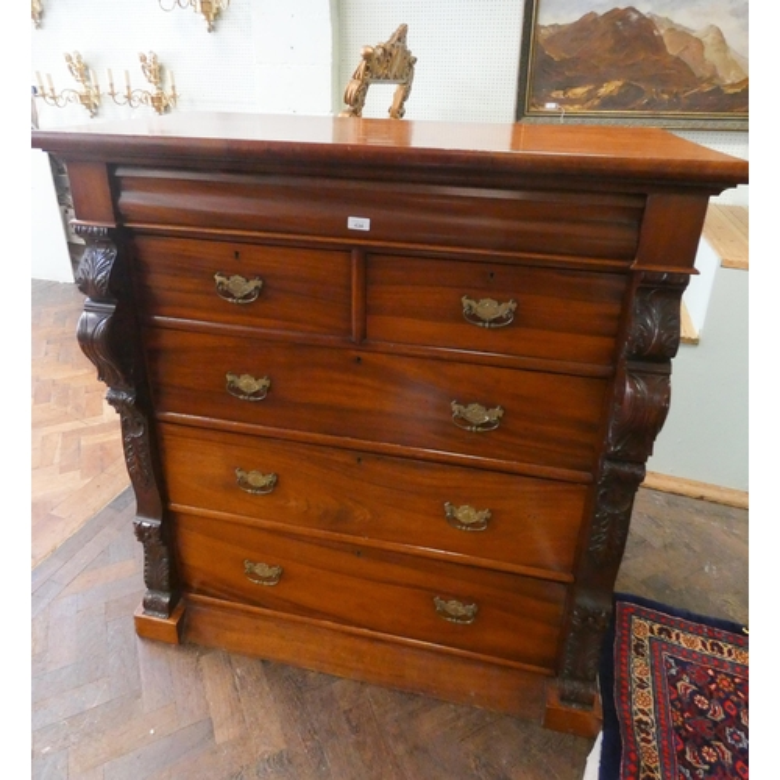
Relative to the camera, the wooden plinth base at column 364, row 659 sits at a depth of 1956 mm.
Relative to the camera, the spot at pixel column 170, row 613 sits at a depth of 2009 mm.
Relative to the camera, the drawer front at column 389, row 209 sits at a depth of 1472 mm.
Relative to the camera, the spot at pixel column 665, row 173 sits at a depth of 1327 mm.
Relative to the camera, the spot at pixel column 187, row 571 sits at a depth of 1995 mm.
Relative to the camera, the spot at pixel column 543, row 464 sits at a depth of 1619 mm.
